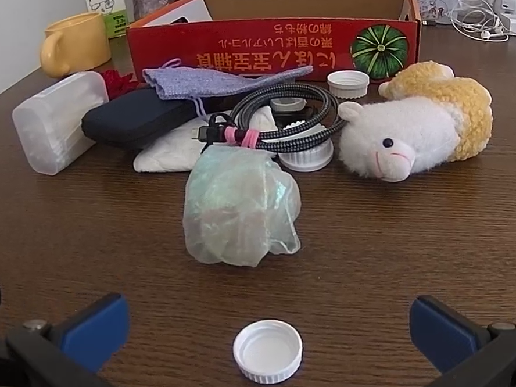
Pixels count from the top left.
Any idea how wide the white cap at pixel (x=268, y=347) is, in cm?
About 3.0 cm across.
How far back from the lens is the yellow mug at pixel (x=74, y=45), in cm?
About 55.9 cm.
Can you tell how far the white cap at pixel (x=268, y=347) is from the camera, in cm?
18.6 cm or so.
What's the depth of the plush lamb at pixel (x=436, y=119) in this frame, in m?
I'd say 0.269 m.
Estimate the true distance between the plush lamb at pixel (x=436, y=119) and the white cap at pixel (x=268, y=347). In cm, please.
18.2 cm or so.
